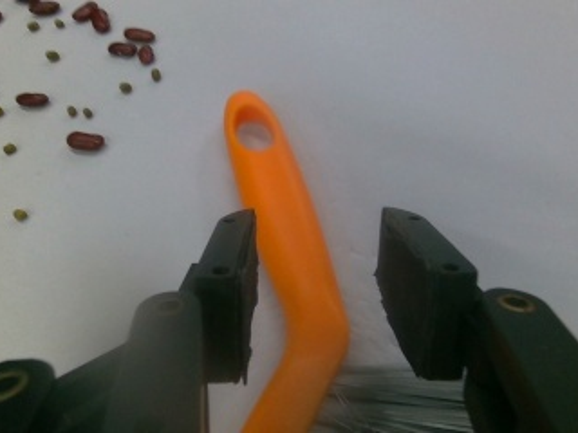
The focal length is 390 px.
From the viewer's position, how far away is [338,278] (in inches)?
5.52

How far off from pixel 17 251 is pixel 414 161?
0.524 ft

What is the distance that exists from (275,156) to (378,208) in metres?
0.045

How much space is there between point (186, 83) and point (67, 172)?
6.7cm

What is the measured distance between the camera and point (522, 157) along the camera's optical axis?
0.547 feet

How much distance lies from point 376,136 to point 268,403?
0.120m

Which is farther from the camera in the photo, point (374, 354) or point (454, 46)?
point (454, 46)

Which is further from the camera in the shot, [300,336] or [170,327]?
[300,336]

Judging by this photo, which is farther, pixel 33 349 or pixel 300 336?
pixel 33 349

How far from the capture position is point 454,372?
0.072 metres

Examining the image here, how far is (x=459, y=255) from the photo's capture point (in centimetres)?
7.6

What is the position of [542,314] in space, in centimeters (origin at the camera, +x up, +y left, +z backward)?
(-1.6, -4.2, -6.4)

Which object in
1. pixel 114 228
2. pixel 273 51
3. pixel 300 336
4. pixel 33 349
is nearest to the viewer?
pixel 300 336

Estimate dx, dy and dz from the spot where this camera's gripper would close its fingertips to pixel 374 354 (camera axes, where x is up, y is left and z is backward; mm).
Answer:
(-39, -20, -15)

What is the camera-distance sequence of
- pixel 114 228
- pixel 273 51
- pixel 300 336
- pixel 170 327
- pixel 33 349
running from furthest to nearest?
pixel 273 51 > pixel 114 228 > pixel 33 349 > pixel 300 336 > pixel 170 327

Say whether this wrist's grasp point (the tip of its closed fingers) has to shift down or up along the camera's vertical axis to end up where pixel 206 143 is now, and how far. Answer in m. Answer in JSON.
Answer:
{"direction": "up", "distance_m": 0.038}

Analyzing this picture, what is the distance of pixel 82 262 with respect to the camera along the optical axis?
0.467 ft

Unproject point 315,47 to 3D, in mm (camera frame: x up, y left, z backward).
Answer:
(86, -13, -198)

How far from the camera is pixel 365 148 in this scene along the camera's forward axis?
16.9cm

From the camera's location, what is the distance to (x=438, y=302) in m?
0.070

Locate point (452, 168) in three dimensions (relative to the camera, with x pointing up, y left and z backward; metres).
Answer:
(0.020, -0.068, -0.164)

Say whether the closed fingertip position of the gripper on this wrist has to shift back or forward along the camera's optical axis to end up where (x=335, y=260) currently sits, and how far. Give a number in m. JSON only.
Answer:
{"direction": "forward", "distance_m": 0.031}

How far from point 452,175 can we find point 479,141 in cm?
2.4

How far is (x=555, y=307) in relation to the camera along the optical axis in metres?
0.136

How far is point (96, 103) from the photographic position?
0.180 meters

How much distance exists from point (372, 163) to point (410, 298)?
0.096 metres

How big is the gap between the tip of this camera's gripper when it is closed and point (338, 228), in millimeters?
40
